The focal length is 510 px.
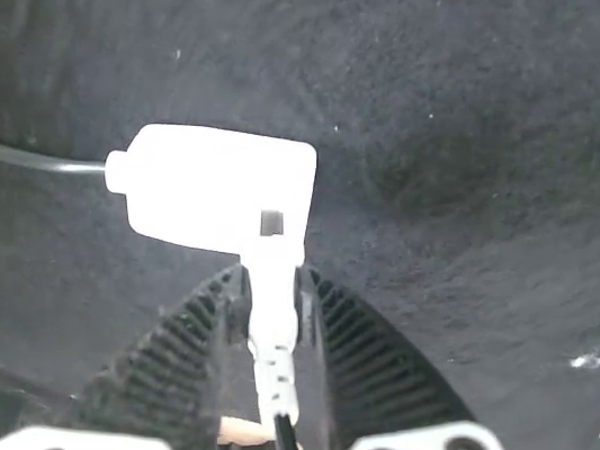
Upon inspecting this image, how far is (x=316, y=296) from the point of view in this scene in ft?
0.384

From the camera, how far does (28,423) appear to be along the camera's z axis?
0.851 ft

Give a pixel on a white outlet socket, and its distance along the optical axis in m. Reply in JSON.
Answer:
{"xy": [218, 189], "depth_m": 0.137}

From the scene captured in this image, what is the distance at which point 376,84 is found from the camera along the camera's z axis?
123 millimetres

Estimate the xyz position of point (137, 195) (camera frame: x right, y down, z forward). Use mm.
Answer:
(-45, -8, 142)

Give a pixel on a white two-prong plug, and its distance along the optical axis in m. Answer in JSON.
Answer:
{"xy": [272, 322], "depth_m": 0.119}

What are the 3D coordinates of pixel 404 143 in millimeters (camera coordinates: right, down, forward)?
(27, -21, 133)

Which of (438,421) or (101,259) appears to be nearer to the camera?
(438,421)

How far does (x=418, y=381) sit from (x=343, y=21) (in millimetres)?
77

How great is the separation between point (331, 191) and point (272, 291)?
3.9cm

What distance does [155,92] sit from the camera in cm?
13.2

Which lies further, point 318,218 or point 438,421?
point 318,218

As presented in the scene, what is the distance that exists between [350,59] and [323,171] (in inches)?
1.33

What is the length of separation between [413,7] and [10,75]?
10.4 centimetres

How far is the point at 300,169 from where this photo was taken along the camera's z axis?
13.6 cm

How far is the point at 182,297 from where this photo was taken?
0.190 meters

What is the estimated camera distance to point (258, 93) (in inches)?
5.06

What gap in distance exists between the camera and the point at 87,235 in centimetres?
17.4

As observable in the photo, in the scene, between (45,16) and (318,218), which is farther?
(318,218)
